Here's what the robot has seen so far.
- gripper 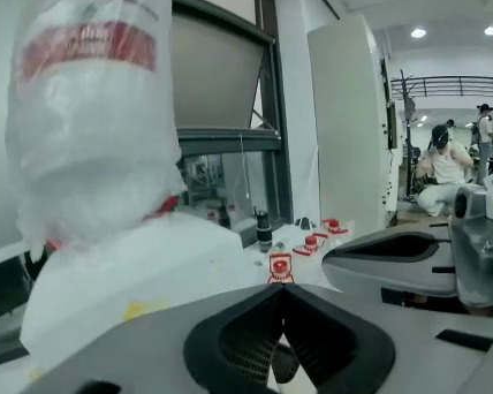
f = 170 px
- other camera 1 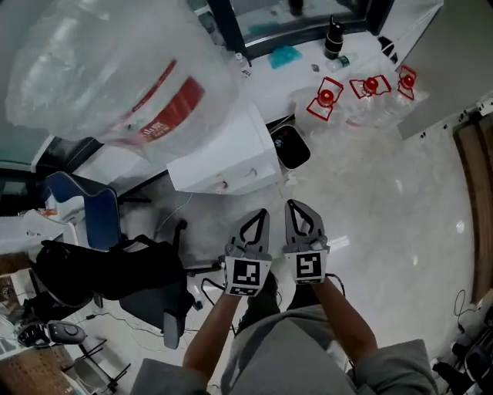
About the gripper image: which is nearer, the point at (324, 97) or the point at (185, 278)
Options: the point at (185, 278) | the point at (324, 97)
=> the point at (185, 278)
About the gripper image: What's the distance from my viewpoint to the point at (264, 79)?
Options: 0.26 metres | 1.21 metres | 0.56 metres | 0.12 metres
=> 1.21 metres
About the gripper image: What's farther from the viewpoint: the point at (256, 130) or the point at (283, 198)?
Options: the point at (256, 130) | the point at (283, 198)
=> the point at (283, 198)
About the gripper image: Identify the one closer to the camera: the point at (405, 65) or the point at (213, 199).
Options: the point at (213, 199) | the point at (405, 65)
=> the point at (213, 199)
